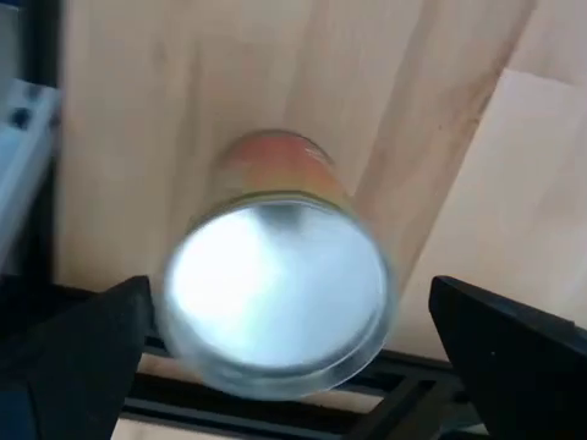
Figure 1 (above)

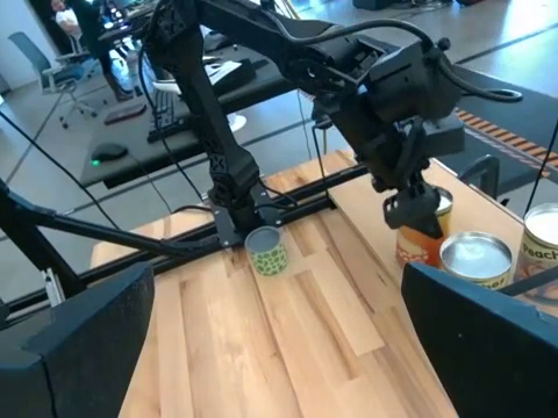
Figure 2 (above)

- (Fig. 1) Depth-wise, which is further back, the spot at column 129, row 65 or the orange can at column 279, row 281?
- The spot at column 129, row 65.
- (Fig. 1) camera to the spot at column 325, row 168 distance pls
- 6.0 in.
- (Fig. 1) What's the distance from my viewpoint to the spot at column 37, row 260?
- 7.9 in.
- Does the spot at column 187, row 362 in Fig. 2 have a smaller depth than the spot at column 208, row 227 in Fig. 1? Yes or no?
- No.
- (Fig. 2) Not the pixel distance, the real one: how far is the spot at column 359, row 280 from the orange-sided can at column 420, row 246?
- 5.3 in.
